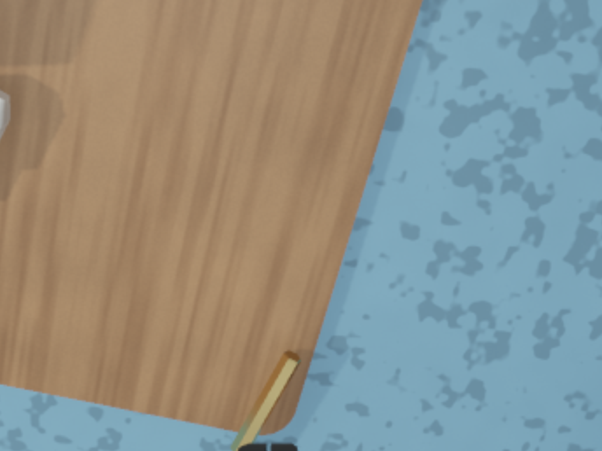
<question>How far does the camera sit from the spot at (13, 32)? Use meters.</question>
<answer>0.201 meters.</answer>
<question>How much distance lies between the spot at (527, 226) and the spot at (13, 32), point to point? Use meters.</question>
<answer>0.158 meters.</answer>
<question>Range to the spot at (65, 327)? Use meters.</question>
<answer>0.234 meters.</answer>
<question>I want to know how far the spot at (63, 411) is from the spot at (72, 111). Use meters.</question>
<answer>0.104 meters.</answer>
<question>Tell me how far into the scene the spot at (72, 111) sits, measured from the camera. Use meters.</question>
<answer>0.209 meters.</answer>
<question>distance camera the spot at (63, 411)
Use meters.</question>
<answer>0.249 meters.</answer>
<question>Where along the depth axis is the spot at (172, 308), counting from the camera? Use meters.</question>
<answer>0.232 meters.</answer>
